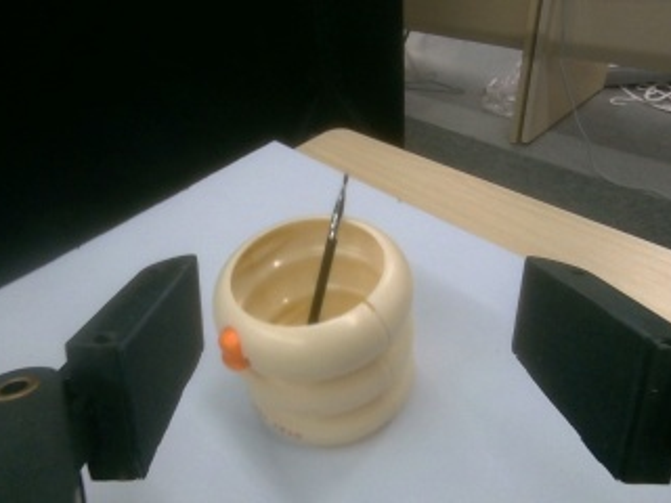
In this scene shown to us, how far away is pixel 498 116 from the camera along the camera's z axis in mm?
2073

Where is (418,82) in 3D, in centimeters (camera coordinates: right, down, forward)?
(44.2, -90.6, 246.1)

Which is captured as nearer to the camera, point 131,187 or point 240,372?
point 240,372

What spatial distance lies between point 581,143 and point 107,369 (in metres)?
2.09

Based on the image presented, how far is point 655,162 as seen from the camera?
169.1 centimetres

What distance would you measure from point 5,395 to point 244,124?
131.9 cm

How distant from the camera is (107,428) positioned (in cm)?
6.7

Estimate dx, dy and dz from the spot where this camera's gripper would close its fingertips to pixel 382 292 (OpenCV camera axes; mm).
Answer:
(18, 13, 101)

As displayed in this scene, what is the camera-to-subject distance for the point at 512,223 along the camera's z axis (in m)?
0.43

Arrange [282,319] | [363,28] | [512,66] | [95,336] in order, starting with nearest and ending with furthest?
[95,336], [282,319], [363,28], [512,66]

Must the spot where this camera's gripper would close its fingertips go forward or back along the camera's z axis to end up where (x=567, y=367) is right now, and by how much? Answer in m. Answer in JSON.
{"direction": "back", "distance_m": 0.025}

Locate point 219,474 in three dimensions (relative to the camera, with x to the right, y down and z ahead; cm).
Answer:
(-6.6, 12.7, 25.6)

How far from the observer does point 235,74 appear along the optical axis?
121.6 cm

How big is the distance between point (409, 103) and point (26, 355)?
2.19 metres

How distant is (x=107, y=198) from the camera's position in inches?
42.24

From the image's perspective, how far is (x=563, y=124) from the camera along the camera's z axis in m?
1.96

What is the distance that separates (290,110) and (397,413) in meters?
1.28

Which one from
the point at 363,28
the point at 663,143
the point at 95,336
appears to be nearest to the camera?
the point at 95,336

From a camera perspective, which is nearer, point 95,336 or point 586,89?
point 95,336

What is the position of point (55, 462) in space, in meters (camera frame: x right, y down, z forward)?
(-0.031, 0.023, 0.048)

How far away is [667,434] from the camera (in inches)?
2.86

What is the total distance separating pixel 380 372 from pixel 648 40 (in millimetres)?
1660

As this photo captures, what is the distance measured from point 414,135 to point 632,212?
2.965ft

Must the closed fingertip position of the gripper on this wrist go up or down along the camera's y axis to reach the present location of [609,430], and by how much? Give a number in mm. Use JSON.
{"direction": "down", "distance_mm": 23}

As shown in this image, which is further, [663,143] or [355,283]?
[663,143]

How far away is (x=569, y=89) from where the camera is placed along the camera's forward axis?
1886 mm

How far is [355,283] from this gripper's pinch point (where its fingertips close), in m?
0.18
